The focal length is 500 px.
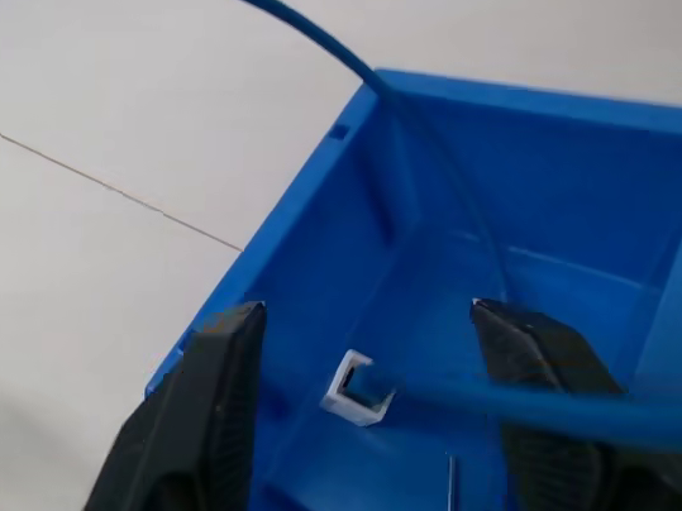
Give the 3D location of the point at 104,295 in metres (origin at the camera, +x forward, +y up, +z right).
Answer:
(0.320, -0.026, -0.155)

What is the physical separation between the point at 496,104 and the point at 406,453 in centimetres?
14.0

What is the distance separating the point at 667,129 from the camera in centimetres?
15.5

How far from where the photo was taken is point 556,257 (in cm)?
22.2

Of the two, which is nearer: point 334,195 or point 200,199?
point 334,195

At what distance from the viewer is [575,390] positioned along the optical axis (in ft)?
0.215

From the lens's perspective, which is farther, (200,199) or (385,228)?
(200,199)

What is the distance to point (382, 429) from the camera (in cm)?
21.1

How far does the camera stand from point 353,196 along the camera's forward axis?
0.691 ft

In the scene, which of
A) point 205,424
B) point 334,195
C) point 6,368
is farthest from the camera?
point 6,368

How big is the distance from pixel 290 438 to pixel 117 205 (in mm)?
238

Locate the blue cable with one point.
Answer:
(552, 405)

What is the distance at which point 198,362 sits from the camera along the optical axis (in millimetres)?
71

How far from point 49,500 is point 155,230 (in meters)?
0.173

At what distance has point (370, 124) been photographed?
20.3 centimetres

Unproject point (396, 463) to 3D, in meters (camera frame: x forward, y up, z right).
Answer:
(0.203, -0.086, 0.023)

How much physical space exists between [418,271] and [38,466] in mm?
231

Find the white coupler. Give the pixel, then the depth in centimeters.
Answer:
(357,390), 20.9 centimeters

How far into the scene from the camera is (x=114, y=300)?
315 millimetres
